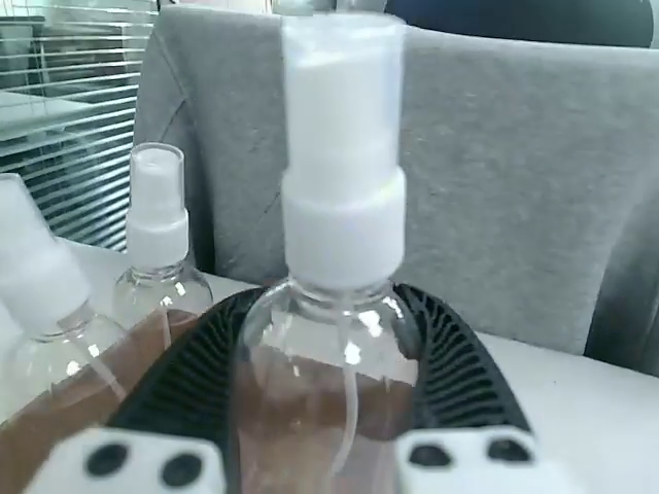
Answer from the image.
| nearer to lens (the point at column 243, row 247 / the point at column 619, row 253) | the point at column 619, row 253 |
| which nearer the point at column 43, row 248 vs the point at column 512, row 168 | the point at column 43, row 248 |
| farther object (the point at column 616, row 460 | the point at column 168, row 461) | the point at column 616, row 460 |
| the point at column 485, row 124 camera range | 26.2 centimetres |
| 3D dist the point at column 616, row 460 to the point at column 619, row 253 | 12.2 centimetres |
